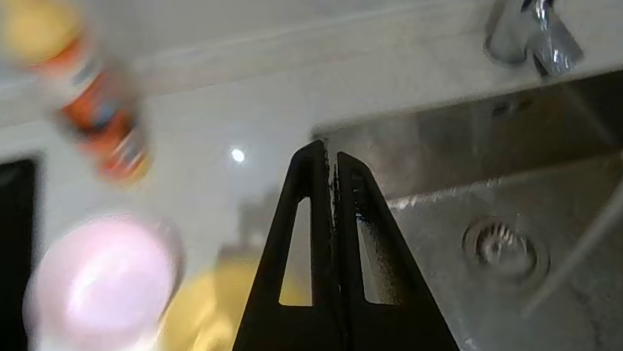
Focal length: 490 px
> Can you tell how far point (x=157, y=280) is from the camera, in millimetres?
445 millimetres.
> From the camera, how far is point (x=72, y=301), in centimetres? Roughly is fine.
43 centimetres.
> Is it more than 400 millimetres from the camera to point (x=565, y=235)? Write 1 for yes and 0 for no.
1
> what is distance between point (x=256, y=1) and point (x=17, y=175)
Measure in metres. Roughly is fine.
0.32 metres.
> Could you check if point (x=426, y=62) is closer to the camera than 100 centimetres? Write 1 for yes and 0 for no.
1
